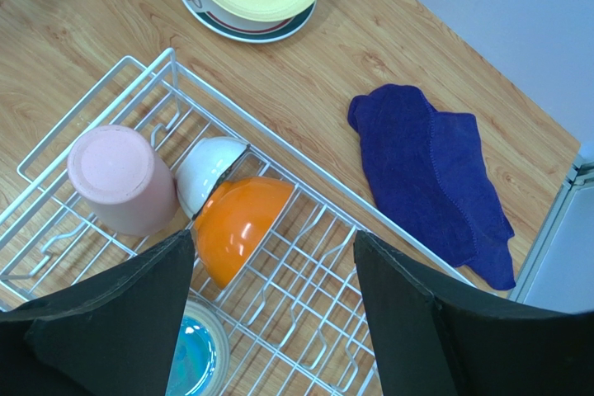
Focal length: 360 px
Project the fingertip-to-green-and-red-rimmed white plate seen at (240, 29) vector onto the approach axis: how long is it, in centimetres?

40.0 cm.

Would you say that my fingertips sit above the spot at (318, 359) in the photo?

Yes.

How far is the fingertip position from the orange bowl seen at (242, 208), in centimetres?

14.8 cm.

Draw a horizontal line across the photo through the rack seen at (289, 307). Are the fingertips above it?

Yes.

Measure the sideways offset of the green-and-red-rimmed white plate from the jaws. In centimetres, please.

Left 4.9 cm.

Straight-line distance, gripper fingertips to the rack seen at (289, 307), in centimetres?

30.6 cm.

